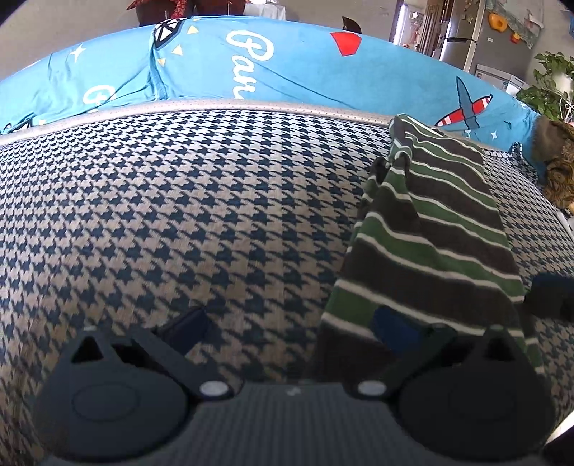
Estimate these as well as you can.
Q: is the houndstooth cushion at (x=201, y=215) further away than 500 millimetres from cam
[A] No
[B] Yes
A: A
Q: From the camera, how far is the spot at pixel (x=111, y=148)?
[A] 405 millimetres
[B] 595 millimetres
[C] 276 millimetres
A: C
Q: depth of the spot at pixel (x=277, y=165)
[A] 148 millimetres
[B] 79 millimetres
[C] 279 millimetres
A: C
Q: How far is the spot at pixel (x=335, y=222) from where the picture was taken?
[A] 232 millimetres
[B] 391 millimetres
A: A
